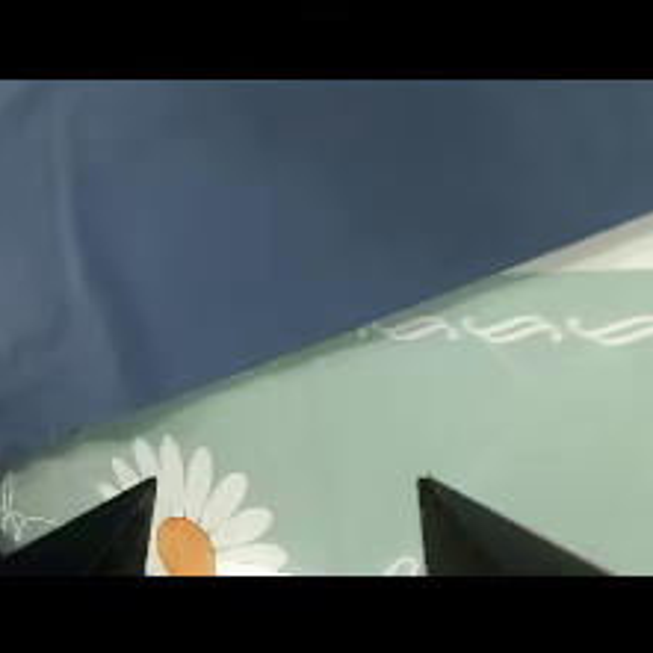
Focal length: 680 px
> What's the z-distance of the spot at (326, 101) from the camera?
0.260 meters.
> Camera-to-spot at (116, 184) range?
0.316 meters.
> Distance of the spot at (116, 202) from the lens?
0.319 meters.
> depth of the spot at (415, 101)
0.245 meters.
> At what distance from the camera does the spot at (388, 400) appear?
0.271 meters.
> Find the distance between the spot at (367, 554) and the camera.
0.289 meters.
